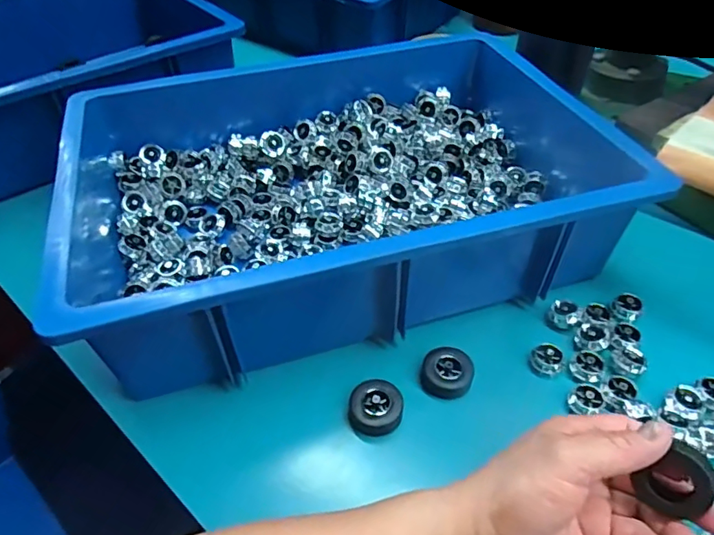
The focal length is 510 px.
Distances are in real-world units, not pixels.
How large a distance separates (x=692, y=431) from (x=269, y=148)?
446 millimetres

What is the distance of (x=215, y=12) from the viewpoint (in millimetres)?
634

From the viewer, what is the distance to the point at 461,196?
1.665ft

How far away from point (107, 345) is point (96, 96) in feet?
0.96

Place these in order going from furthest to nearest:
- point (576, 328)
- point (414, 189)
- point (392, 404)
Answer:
point (414, 189) > point (576, 328) > point (392, 404)

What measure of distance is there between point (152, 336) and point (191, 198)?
0.23 m

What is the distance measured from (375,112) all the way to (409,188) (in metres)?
0.13

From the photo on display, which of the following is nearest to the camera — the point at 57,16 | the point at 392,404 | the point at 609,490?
the point at 609,490

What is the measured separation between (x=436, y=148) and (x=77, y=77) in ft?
1.27

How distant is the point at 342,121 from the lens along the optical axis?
56.7 cm

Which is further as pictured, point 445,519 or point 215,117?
point 215,117

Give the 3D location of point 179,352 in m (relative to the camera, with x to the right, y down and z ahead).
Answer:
(-0.120, 0.057, 0.347)

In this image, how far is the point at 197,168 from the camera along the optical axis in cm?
53.2

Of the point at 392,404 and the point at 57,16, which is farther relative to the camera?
the point at 57,16

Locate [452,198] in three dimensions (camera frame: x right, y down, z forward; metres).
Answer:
(0.094, -0.069, 0.508)

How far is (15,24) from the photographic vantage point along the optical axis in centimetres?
91.4

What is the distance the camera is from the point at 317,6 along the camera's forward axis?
0.74m

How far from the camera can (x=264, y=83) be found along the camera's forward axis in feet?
1.82

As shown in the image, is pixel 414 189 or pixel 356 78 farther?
pixel 356 78

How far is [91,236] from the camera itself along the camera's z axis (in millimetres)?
446

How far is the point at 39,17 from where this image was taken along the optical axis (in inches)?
38.04

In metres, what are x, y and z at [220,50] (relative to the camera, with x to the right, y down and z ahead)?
(-0.169, -0.268, 0.634)

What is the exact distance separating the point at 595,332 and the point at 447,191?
0.20 m
